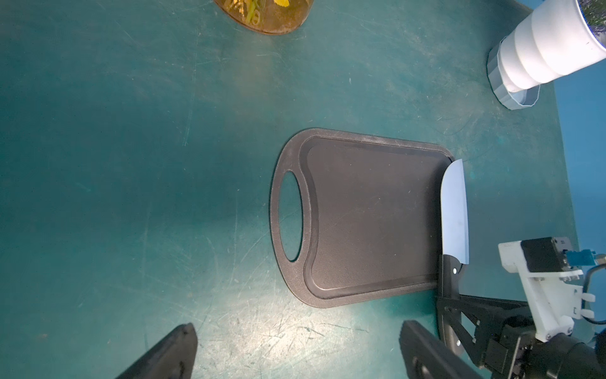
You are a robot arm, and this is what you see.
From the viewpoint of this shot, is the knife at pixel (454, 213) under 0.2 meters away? no
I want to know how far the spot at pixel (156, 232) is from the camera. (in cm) approx. 20.2 centimeters
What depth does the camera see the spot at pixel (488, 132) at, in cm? approx. 38.7 centimeters
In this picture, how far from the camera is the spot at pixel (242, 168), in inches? approx. 9.2 inches
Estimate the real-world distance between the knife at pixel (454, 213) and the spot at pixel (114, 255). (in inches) approx. 16.7 inches
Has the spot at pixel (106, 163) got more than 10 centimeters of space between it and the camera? yes
